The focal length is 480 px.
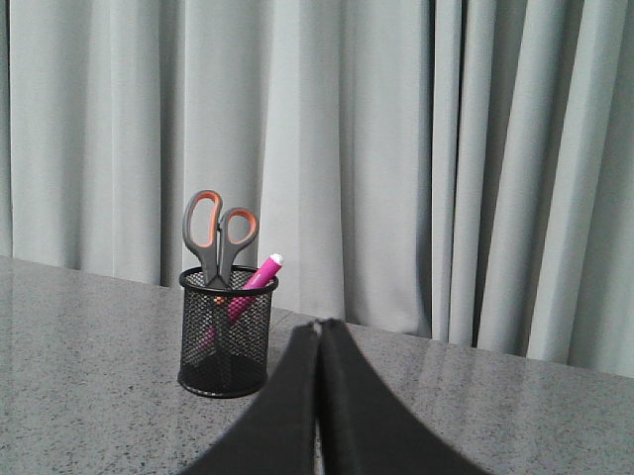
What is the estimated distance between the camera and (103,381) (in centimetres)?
43.3

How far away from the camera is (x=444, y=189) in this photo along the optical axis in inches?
23.30

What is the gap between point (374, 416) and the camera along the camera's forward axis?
0.241ft

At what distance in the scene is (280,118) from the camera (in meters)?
0.64

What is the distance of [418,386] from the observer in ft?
1.58

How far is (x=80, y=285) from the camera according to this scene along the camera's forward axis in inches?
27.06

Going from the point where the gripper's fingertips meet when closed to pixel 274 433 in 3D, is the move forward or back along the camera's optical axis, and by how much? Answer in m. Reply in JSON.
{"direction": "back", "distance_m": 0.048}

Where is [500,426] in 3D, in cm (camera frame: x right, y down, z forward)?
(15.5, 17.1, 42.2)

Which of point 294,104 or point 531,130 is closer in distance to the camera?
point 531,130

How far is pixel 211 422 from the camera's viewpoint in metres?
0.39

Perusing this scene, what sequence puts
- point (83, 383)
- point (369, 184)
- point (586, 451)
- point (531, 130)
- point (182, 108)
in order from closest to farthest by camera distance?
point (586, 451) → point (83, 383) → point (531, 130) → point (369, 184) → point (182, 108)

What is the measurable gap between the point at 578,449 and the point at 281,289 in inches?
15.57

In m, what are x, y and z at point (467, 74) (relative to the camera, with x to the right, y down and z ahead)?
(0.169, -0.176, 0.564)

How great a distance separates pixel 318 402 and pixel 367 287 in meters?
0.60

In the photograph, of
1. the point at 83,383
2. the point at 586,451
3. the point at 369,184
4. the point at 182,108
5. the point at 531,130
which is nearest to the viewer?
the point at 586,451

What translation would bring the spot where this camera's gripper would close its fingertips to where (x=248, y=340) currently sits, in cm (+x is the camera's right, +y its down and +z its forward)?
(-6.5, 7.0, 31.6)

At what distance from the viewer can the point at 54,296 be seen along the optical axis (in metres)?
0.63

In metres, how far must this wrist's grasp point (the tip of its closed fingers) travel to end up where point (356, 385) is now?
0.04

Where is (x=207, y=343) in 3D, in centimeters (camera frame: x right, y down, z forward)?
(-9.8, 10.1, 42.3)

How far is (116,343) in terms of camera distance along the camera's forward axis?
51.1 centimetres

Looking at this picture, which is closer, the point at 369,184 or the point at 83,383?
the point at 83,383

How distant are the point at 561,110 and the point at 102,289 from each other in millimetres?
633

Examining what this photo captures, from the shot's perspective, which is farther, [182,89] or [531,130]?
[182,89]

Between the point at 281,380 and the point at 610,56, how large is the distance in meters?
0.57

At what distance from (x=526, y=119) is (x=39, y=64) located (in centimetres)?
68.9

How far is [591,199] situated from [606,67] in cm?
14.2

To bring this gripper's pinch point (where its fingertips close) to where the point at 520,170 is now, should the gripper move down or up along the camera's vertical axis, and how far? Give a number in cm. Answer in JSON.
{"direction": "up", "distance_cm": 9.8}
